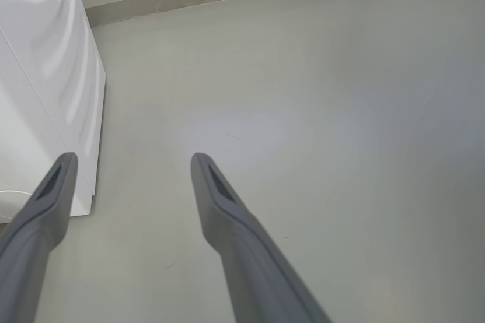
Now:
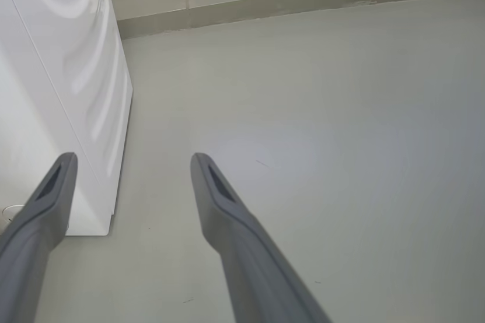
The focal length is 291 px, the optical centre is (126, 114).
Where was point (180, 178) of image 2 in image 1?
[156, 155]
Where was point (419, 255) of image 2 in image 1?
[373, 203]
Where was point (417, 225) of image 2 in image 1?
[370, 177]
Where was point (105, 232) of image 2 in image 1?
[87, 212]
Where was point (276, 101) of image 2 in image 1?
[242, 76]
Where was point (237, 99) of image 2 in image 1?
[206, 77]
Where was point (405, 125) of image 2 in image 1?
[358, 89]
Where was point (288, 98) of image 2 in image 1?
[252, 73]
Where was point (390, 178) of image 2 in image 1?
[345, 138]
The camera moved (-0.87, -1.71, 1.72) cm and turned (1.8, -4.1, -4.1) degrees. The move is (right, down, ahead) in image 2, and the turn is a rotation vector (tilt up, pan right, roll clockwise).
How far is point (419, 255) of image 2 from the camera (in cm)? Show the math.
In image 1: (373, 203)
Lens distortion: too large to triangulate
Estimated depth ≈ 35.7 cm
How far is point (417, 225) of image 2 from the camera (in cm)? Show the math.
In image 1: (370, 177)
Lens distortion: too large to triangulate
Estimated depth ≈ 38.4 cm
